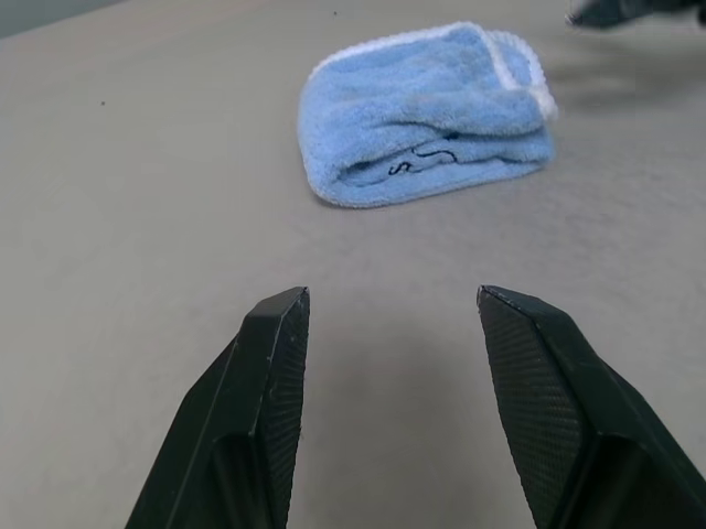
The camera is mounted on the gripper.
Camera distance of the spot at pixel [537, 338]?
I'd say 7 centimeters.
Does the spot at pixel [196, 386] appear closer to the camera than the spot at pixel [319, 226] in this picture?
Yes
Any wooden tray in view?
No
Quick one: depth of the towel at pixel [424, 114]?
Maybe 21 centimeters.
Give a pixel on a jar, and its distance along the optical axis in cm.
I'd need a view that shows the jar, and this one doesn't.
